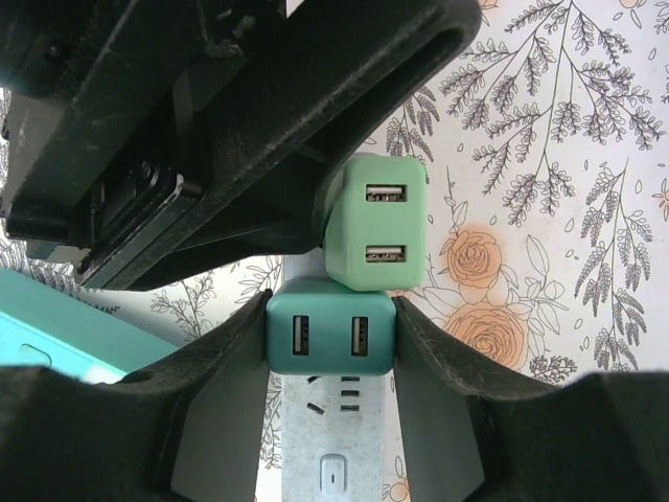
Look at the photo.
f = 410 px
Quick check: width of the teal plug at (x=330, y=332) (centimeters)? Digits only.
3.8
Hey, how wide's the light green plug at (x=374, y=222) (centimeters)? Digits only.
3.2
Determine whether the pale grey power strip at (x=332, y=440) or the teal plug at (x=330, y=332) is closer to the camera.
teal plug
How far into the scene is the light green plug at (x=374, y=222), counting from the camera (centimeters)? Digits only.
12.1
